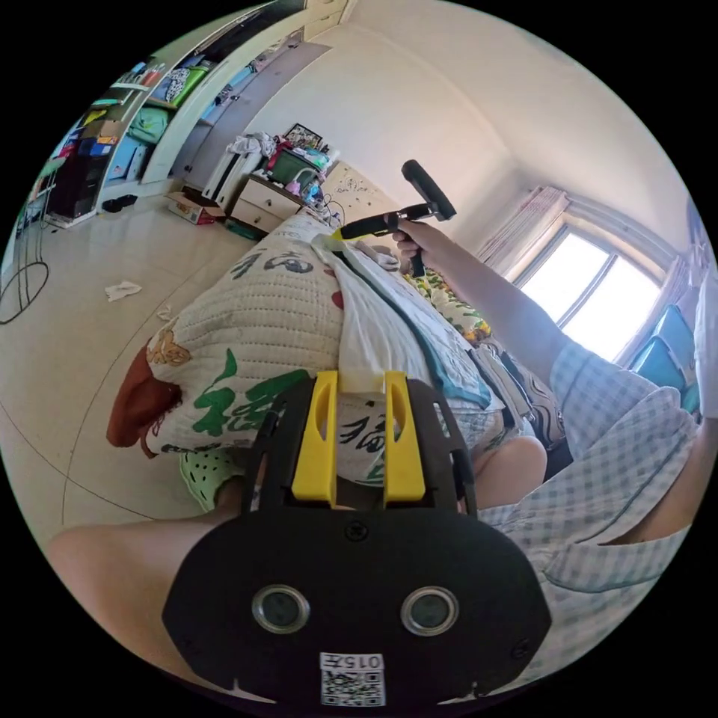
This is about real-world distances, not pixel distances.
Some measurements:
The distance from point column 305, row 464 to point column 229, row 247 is 156 centimeters.
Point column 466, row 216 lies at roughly 206 centimeters from the camera.
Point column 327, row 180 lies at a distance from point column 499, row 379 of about 221 centimeters.
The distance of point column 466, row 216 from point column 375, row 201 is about 123 centimeters.
